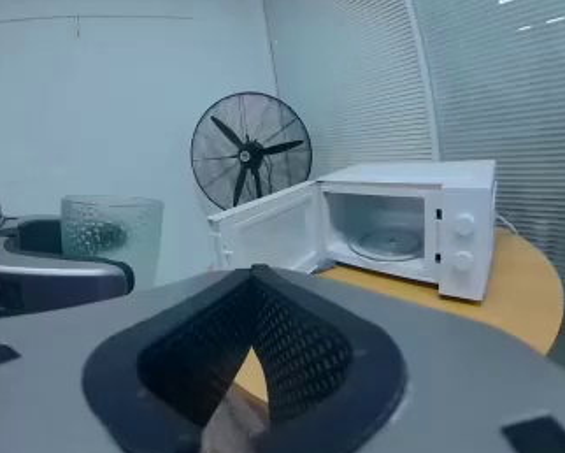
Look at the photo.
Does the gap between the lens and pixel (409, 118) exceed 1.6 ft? yes
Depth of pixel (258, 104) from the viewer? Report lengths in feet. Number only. 4.7
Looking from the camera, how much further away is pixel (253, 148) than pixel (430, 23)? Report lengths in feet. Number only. 2.4
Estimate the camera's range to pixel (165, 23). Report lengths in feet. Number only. 4.5
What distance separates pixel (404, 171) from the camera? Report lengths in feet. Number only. 2.3
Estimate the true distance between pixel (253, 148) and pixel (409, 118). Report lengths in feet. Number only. 2.9
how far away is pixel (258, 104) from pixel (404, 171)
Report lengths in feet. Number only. 3.4
